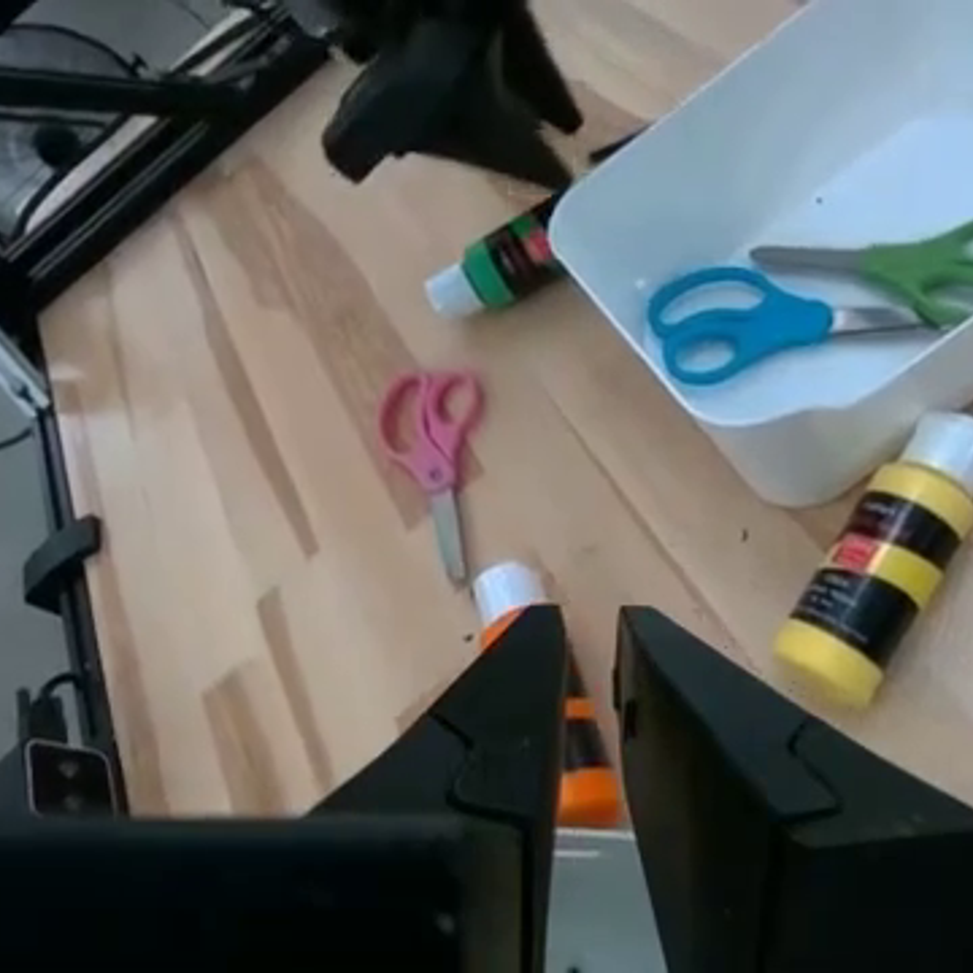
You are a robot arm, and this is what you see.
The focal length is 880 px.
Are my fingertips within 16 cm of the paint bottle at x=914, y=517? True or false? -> False
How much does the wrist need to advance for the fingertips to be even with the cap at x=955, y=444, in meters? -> The cap at x=955, y=444 is 0.174 m ahead.
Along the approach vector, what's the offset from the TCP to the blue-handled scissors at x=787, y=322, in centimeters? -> Roughly 25.6 cm.
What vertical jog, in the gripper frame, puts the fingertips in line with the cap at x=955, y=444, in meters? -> Go 0.029 m down.
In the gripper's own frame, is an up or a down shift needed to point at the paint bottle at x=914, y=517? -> The gripper should go down.
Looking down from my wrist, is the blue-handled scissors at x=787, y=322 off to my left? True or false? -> False
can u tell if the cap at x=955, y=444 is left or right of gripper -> The answer is right.
